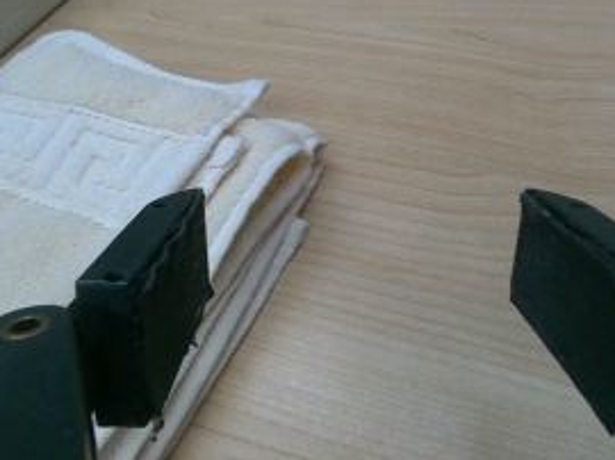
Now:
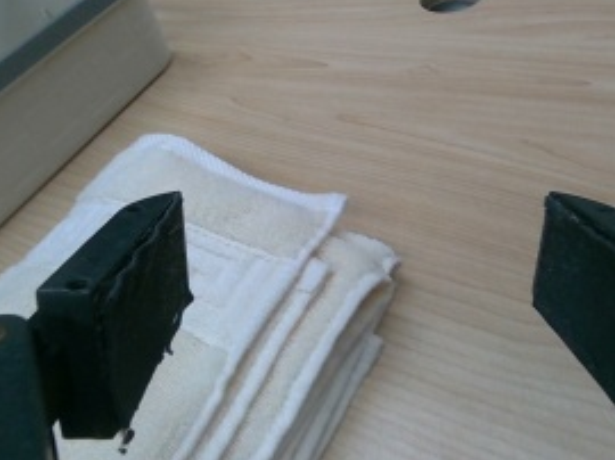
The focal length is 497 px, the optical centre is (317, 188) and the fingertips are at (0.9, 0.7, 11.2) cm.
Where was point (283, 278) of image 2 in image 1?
[193, 155]
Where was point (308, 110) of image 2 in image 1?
[232, 17]
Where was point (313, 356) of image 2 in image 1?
[225, 227]
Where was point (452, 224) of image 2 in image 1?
[381, 110]
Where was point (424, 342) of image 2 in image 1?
[351, 223]
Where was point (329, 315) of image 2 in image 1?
[243, 187]
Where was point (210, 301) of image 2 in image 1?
[112, 186]
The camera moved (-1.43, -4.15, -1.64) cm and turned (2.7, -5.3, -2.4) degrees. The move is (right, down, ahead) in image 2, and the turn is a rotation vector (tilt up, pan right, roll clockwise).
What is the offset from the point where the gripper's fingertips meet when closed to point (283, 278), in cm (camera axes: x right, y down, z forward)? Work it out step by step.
Same point in image 1: (193, 155)
Lens distortion: small
Without the rotation = (193, 155) rotated by (-2.7, 5.3, 2.4) degrees = (242, 175)
Parallax in y = 175 - 278 = -103 px
Pixels from centre = 175 - 188 = -13 px
Depth = (focal length * move down - pixels from centre * move ahead) / parallax = (497 * (-4.15) - (-13) * (-1.64)) / (-103) = (-2062.55 - 21.32) / (-103) = -2083.87 / (-103) = 20.2 cm
Right of the camera = (x - centre x) * depth / focal length = (283 - 317) * 20.2 / 497 = -1.4 cm
Down from the camera = (y - centre y) * depth / focal length = (278 - 188) * 20.2 / 497 = 3.7 cm
Offset = (right, down, depth) - fingertips = (-1.4, 3.7, 20.2) - (0.9, 0.7, 11.2) = (-2.3, 3.0, 9.0) cm
Would the fingertips close on that exact spot? no
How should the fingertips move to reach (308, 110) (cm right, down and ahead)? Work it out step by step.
Same point in image 1: (232, 17)
Lens distortion: small
Without the rotation = (232, 17) rotated by (-2.7, 5.3, 2.4) degrees = (286, 42)
Parallax in y = 42 - 110 = -68 px
Pixels from centre = 42 - 188 = -146 px
Depth = (focal length * move down - pixels from centre * move ahead) / parallax = (497 * (-4.15) - (-146) * (-1.64)) / (-68) = (-2062.55 - 239.44) / (-68) = -2301.99 / (-68) = 33.9 cm
Right of the camera = (x - centre x) * depth / focal length = (308 - 317) * 33.9 / 497 = -0.6 cm
Down from the camera = (y - centre y) * depth / focal length = (110 - 188) * 33.9 / 497 = -5.3 cm
Offset = (right, down, depth) - fingertips = (-0.6, -5.3, 33.9) - (0.9, 0.7, 11.2) = (-1.5, -6.0, 22.7) cm
Would the fingertips close on that exact spot? no
